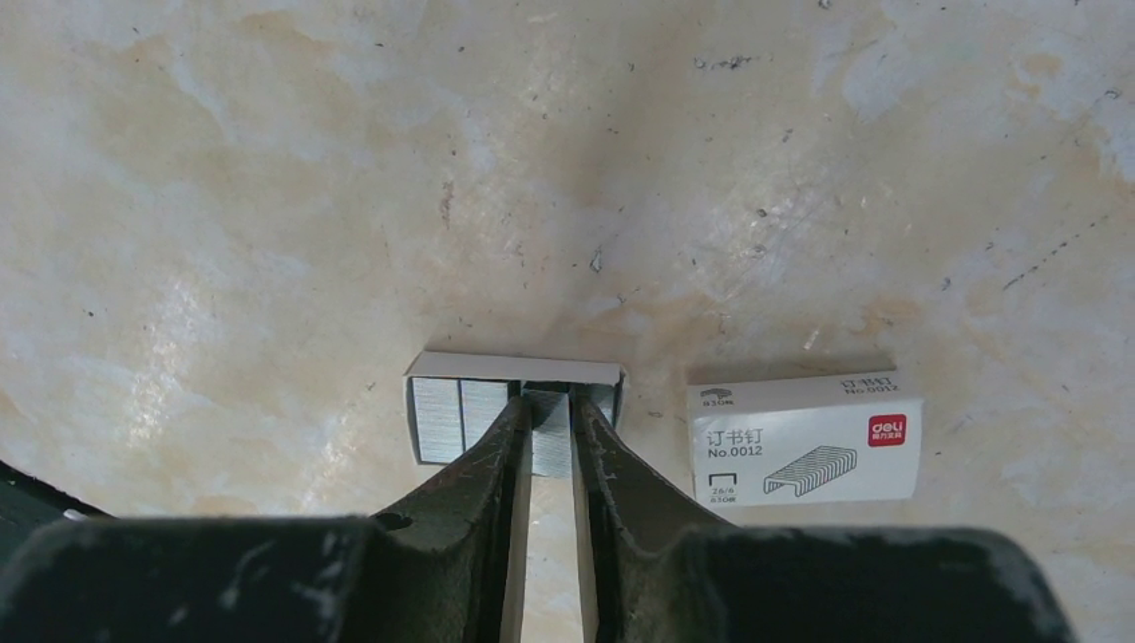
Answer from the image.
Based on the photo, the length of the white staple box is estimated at 0.054 m.
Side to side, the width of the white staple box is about 0.032 m.
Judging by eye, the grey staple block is 0.153 m from the camera.
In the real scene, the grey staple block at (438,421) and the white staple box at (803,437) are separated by 0.092 m, point to point.
